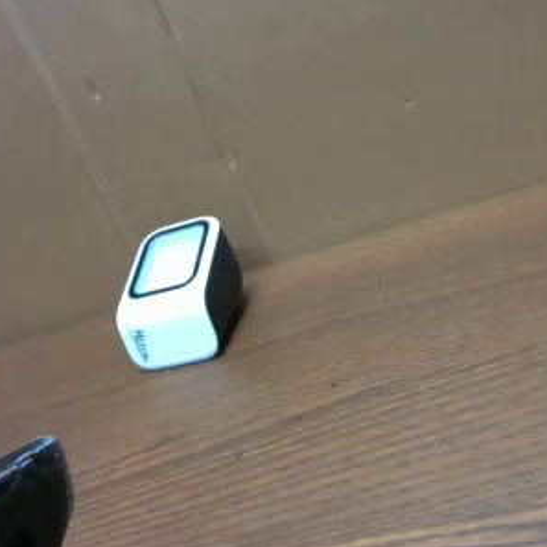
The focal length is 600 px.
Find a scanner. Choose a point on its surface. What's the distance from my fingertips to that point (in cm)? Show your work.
Where the fingertips would meet: at (353, 470), depth ~ 9.5 cm
Scanner: at (175, 293), depth ~ 50.9 cm
Forward = object depth - fingertip depth = 50.9 - 9.5 = 41.4 cm
Right of the fingertips ~ -15.3 cm
Down from the fingertips ~ 0.2 cm
Straight-line distance = sqrt(forward**2 + right**2 + down**2) = sqrt(41.4**2 + (-15.3)**2 + 0.2**2) = 44.1 cm
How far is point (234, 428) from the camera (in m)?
0.423
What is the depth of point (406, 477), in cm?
33.2
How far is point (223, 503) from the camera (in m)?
0.362
